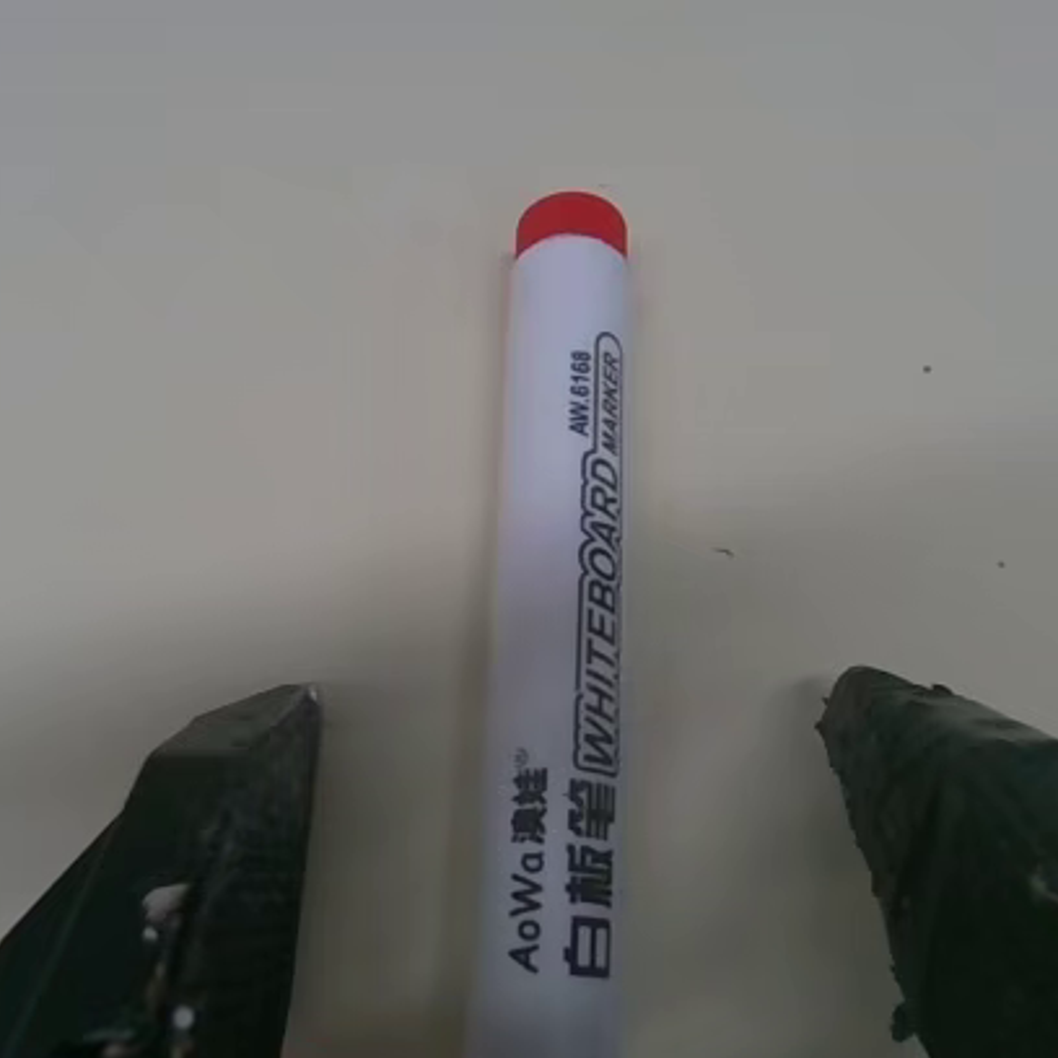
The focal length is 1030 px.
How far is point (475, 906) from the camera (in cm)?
9.4
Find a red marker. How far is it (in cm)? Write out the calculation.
Position in the image: (558, 729)
Edges: (488, 717), (620, 721)
Span in the image = √((620 − 488)² + (721 − 717)²) = 132 px
Physical span ≈ 1.3 cm
Depth = focal length × physical span / span in the image = 1030 × 1.3 / 132 = 10.1 cm
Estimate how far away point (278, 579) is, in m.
0.113
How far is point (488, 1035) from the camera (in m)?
0.089
